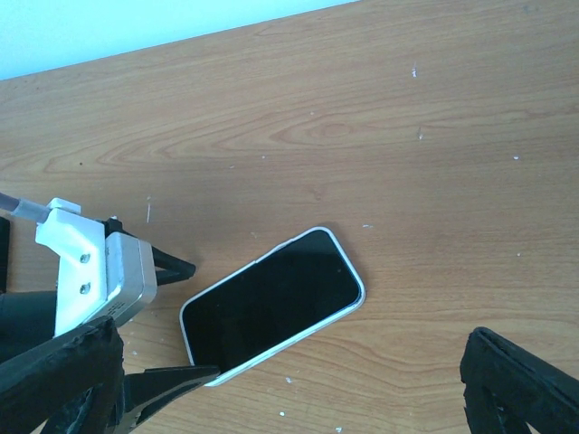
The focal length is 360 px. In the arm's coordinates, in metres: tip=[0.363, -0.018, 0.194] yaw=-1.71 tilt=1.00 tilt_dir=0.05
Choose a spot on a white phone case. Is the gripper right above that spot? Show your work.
White phone case: at (226, 375)
Where the gripper would land: (368, 376)
Offset right in the picture: about -0.106 m
Offset up in the picture: about 0.002 m
Picture right, in the arm's axes = (cos(yaw), sin(yaw)) = (cos(-1.71), sin(-1.71)) = (-0.139, -0.990)
Picture up, in the arm's axes = (-sin(yaw), cos(yaw)) = (0.990, -0.139)
Move = offset right * picture right + offset up * picture up = -0.106 * (-0.139, -0.990) + 0.002 * (0.990, -0.139) = (0.017, 0.105) m
New position = tip + move = (0.363, -0.018) + (0.017, 0.105) = (0.380, 0.087) m
Distance to move = sqrt(0.017^2 + 0.105^2) = 0.106 m
Lined up (within 0.02 m)? 0.106 >= 0.02, so no
